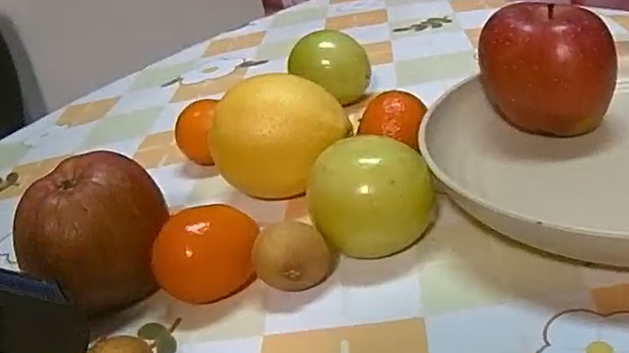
With a gradient filter shading the upper part of the frame, which of the red apple or the yellow fruit at <274, 124> receives heavier shading? -> The red apple.
To help someone find the red apple, should I tell them to look right of the yellow fruit at <274, 124> in the image? -> Yes.
Ranking the objects by how close they appear to the image's bottom edge, closest first, does the red apple rank above the yellow fruit at <274, 124>? -> No.
If the red apple were slid straight up to the top edge of the photo, would it still be in the left half? -> No.
